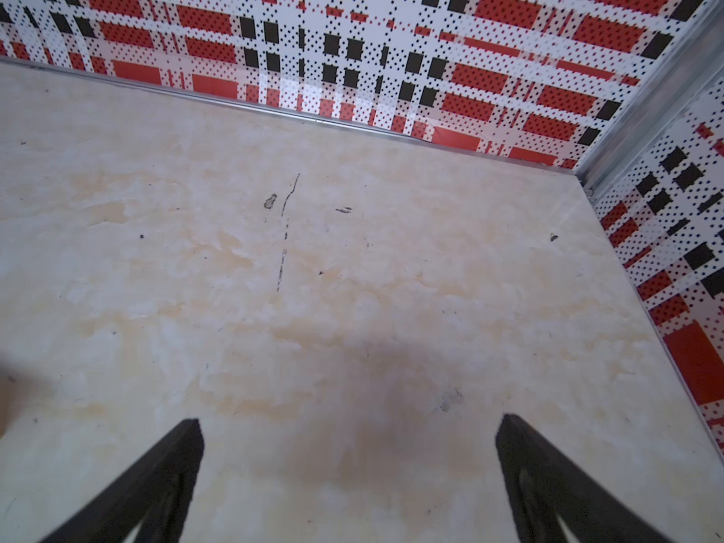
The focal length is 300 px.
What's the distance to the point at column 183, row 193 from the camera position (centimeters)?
I'd say 29.2 centimeters.
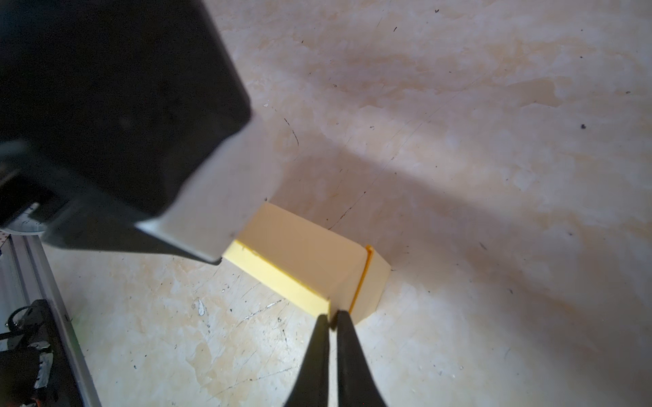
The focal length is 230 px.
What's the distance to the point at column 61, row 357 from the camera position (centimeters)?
I'd say 29.3 centimeters.
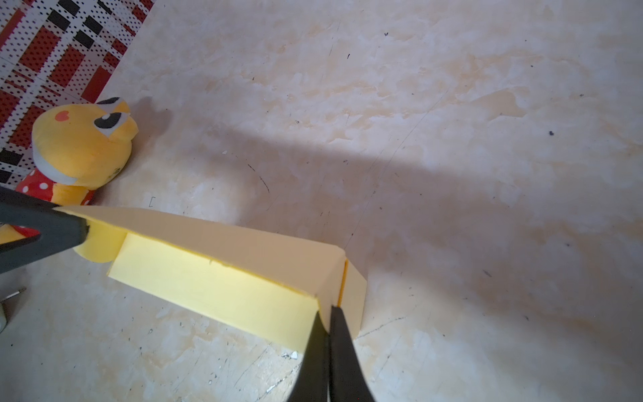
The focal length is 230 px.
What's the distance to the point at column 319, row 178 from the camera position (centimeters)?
I'd say 23.5 centimeters.
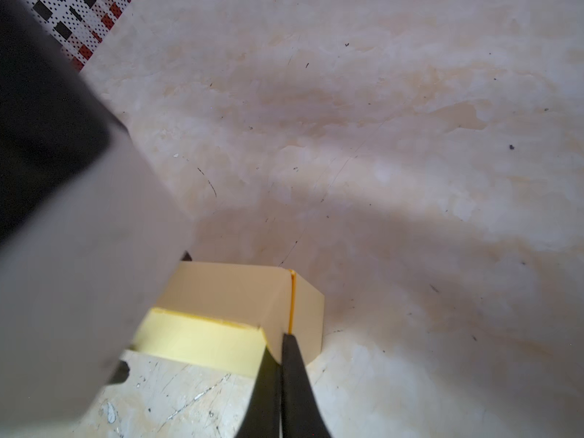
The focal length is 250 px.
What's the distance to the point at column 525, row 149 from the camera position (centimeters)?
I'd say 19.8 centimeters.
